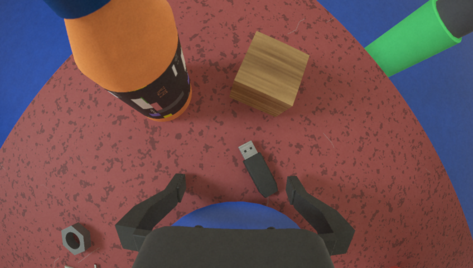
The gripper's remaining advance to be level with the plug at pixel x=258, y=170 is 6 millimeters.
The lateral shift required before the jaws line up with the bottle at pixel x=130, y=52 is 38 millimeters to the left.
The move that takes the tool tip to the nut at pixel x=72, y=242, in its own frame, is 154 millimeters to the left, 53 millimeters down and 40 millimeters back.
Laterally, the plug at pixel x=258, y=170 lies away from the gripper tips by 18 millimeters to the right.
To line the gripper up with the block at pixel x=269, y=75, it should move 24 millimeters to the right and 84 millimeters up.
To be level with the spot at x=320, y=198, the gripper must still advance 9 millimeters.
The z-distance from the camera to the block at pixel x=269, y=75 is 155 millimeters.
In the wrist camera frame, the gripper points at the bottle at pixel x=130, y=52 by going up.
